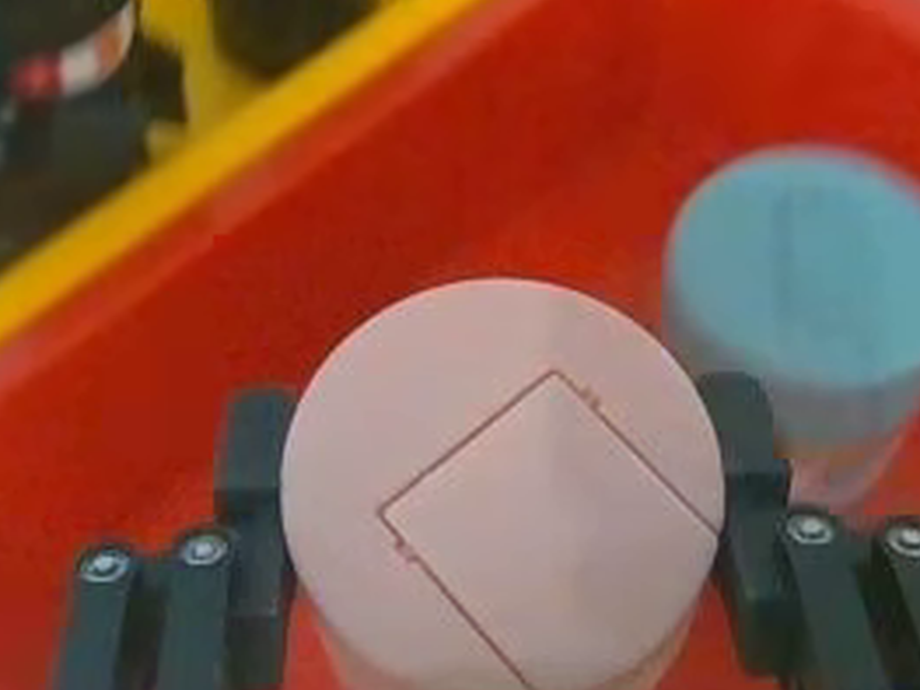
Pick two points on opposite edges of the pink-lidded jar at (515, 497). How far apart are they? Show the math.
Real span ≈ 4.9 cm
Edges: (281, 508), (721, 489)
Span in pixels = √((721 - 281)² + (508 - 489)²) = 440 px
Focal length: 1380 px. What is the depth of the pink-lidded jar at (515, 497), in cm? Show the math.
Depth = focal length × real span / span in pixels = 1380 × 4.9 / 440 = 15.4 cm
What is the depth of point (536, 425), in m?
0.16
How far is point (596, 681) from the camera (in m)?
0.14
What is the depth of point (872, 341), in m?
0.22
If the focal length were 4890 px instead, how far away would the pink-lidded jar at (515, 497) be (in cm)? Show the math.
Depth = focal length × real span / span in pixels = 4890 × 4.9 / 440 = 54.5 cm
